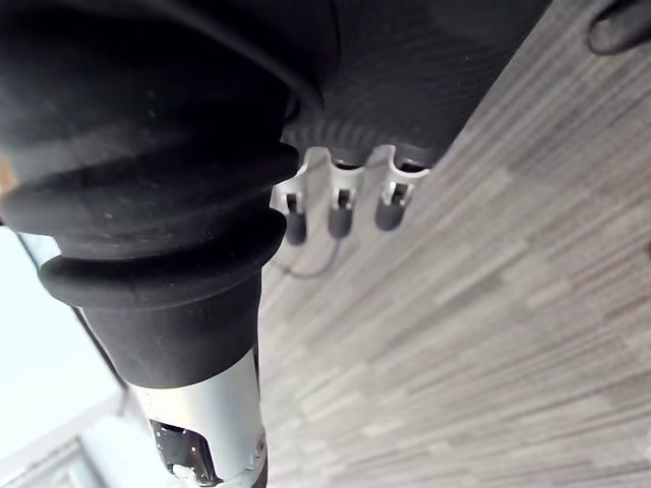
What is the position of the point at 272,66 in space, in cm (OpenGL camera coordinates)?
(-1.0, 4.2, -6.7)

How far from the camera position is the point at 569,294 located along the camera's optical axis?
53.1 centimetres

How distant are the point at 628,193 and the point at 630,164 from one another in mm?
42

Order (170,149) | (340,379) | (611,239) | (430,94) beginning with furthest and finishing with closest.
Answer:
(340,379) → (611,239) → (430,94) → (170,149)

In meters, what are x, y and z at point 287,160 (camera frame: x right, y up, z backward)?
(-0.007, 0.024, -0.077)

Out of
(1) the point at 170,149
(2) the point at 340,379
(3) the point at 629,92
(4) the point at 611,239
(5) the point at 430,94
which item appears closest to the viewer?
(1) the point at 170,149

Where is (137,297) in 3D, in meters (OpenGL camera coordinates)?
(-0.038, -0.009, -0.065)

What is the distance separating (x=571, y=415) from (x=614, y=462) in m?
0.119

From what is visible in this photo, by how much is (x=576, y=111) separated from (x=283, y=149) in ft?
1.840

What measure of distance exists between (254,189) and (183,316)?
0.059m

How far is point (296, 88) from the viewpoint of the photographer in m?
0.076

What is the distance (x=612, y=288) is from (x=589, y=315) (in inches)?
2.47

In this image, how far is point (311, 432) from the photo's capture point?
1230mm

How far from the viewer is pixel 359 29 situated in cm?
6.1

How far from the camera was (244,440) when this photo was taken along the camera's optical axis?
0.191 meters

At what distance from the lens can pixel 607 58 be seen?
15.60 inches

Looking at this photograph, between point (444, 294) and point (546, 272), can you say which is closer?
point (546, 272)

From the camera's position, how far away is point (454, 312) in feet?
2.238

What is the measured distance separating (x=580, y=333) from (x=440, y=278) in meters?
0.255

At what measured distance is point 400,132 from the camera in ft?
0.294

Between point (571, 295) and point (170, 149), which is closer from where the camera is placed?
point (170, 149)

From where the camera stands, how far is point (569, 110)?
1.451ft

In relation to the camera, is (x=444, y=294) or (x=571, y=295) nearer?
(x=571, y=295)
